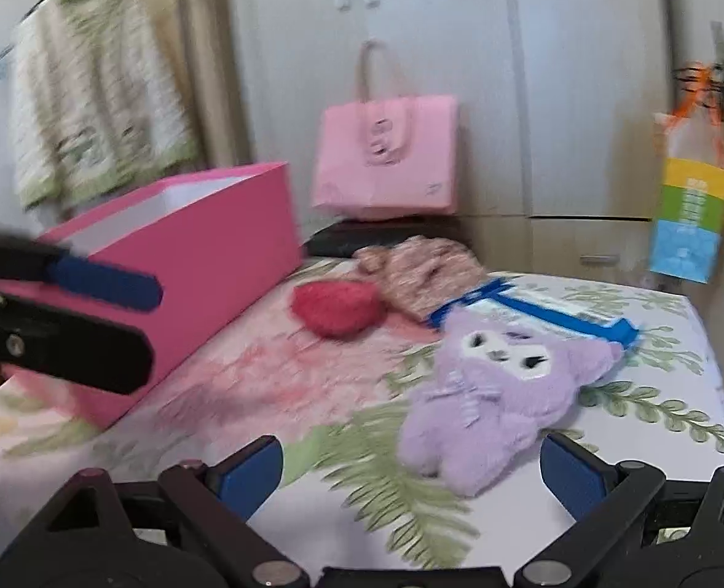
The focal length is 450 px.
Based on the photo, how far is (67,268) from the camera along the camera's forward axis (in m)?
0.179

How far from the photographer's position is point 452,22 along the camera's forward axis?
0.893 metres

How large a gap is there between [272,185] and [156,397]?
0.223 m

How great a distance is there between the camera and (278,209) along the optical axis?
43.4cm

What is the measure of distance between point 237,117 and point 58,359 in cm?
131.8

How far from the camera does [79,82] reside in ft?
3.193

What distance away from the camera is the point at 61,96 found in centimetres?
95.0

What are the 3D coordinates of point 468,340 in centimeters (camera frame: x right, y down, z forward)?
(5.5, 2.4, 23.4)

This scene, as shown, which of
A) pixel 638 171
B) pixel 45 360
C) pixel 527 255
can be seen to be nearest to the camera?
pixel 45 360

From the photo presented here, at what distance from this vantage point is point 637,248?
3.177 feet

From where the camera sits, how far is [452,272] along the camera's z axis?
34.6cm

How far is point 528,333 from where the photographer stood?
24.0 centimetres

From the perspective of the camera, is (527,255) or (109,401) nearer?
(109,401)

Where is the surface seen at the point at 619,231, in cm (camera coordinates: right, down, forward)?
(60.9, -16.2, 96.9)

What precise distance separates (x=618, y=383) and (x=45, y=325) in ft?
0.904

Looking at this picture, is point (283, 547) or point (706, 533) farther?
point (283, 547)

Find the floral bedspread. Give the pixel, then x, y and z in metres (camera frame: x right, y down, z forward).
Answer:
(379, 505), at (0.007, 0.094, 0.190)

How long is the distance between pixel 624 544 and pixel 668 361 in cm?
24.4
